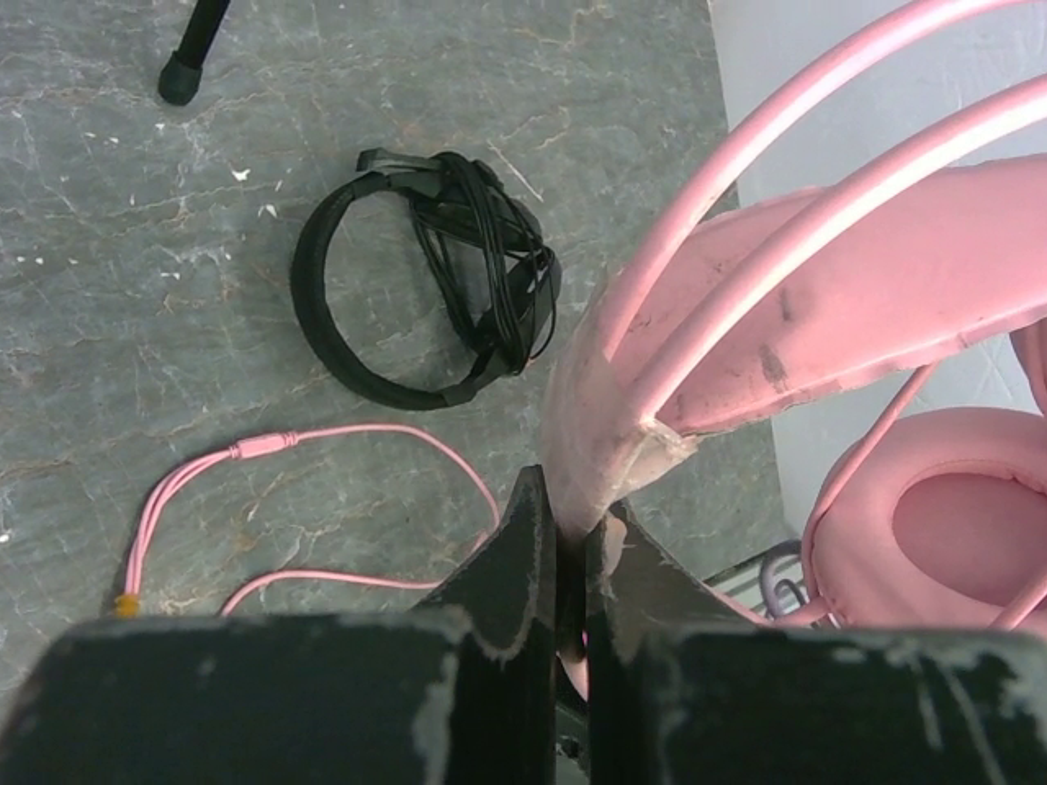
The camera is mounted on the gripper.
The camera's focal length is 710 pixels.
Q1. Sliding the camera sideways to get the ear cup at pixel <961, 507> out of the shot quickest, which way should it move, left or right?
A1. left

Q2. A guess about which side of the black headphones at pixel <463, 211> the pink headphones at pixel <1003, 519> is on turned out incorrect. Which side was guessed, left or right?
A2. left

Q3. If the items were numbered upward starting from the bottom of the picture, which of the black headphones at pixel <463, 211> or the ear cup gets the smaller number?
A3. the ear cup

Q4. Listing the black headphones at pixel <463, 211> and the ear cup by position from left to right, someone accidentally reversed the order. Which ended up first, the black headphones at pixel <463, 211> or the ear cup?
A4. the ear cup

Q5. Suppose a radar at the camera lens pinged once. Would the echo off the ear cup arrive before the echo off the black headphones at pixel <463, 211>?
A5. yes

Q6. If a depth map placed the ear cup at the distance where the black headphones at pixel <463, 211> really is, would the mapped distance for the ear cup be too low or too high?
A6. too high

